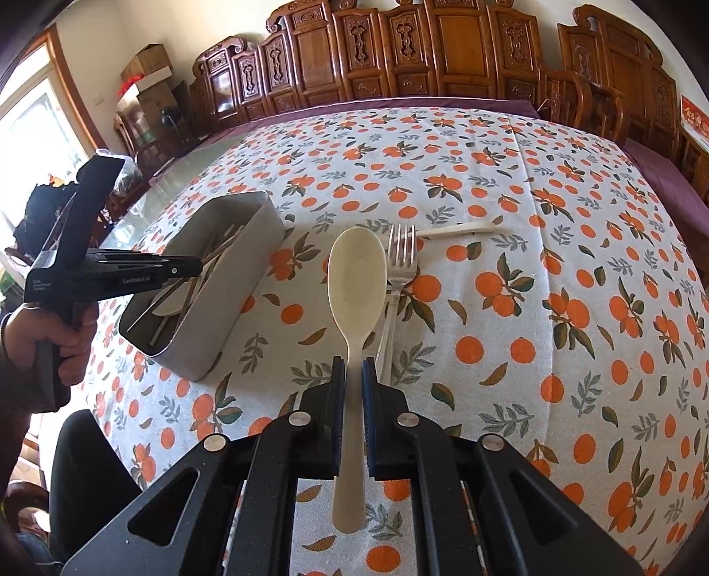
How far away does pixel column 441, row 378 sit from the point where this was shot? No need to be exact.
17 cm
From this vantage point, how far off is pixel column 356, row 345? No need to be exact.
13 cm
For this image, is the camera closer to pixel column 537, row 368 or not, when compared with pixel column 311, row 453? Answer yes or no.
No
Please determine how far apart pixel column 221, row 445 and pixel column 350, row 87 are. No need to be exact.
142 cm
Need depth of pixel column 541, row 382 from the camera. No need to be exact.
15 cm
